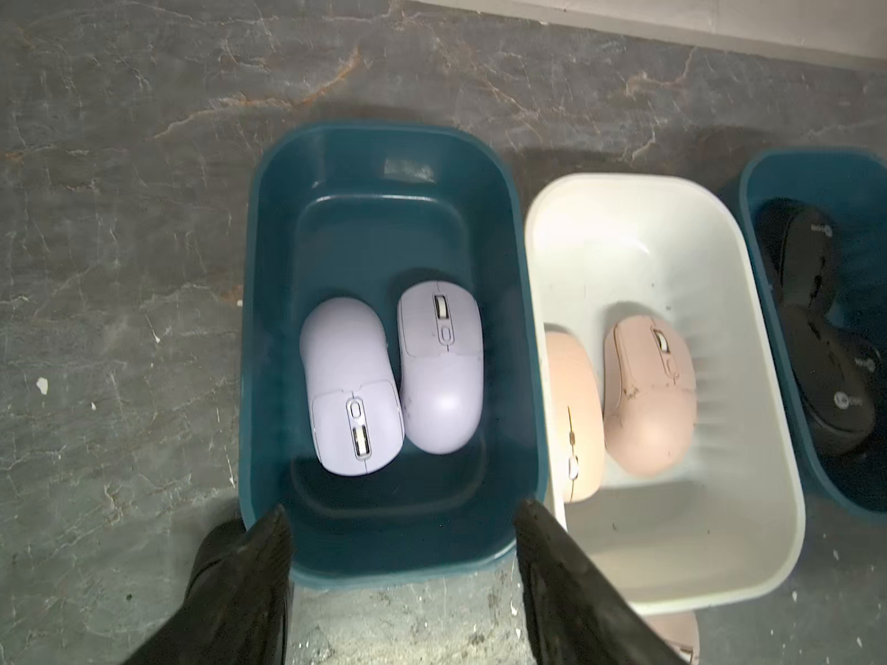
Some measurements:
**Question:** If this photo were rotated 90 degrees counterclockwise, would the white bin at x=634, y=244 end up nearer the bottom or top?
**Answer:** top

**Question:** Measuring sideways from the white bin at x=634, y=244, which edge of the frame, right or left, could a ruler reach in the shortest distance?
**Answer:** right

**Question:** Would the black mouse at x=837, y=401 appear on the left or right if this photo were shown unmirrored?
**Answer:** right

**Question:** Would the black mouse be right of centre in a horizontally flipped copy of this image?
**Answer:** no

